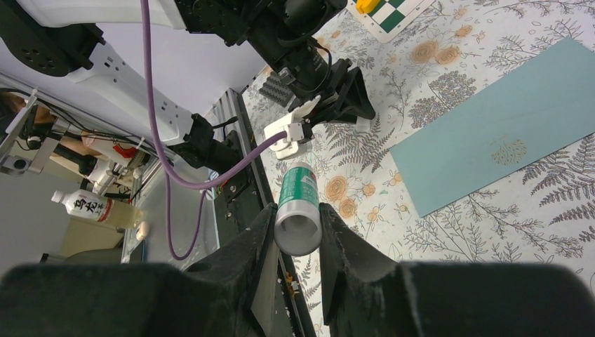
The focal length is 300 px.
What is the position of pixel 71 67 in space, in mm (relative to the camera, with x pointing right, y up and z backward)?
(-298, 136, -392)

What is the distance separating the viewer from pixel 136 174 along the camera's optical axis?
1.167 metres

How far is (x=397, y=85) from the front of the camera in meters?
0.452

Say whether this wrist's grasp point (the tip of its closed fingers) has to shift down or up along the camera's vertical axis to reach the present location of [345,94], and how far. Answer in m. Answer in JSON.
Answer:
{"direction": "up", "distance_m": 0.113}

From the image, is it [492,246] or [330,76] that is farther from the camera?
[330,76]

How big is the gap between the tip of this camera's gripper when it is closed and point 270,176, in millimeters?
429

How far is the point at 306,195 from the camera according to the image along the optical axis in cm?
13.3

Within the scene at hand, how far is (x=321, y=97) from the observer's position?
14.05 inches

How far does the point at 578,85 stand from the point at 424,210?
19.0cm

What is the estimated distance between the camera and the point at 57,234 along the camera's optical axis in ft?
6.977

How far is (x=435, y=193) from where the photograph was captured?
0.344 m

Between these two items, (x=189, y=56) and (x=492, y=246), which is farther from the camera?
(x=189, y=56)

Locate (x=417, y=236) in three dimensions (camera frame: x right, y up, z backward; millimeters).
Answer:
(132, -72, -340)

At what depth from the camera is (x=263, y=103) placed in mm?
713

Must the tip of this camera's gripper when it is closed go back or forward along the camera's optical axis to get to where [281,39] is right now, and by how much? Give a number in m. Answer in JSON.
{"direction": "forward", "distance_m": 0.174}

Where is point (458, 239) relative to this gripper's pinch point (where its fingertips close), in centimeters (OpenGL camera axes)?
(16.3, -5.1, -16.1)

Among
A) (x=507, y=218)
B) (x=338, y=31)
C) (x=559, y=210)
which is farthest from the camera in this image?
(x=338, y=31)

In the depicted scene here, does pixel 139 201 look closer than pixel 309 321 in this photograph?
No

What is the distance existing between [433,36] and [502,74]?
0.437ft

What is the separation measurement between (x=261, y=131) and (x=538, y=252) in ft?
1.726

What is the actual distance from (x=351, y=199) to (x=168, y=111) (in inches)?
13.62

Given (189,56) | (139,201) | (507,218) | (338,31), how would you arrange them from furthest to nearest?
(139,201), (189,56), (338,31), (507,218)

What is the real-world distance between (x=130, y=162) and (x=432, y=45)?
3.521 ft

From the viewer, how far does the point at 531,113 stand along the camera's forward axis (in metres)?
0.309

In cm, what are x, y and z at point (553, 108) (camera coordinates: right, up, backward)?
(25.1, 6.3, -29.7)

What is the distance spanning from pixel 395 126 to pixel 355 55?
19.9 cm

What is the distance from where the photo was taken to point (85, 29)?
0.399 m
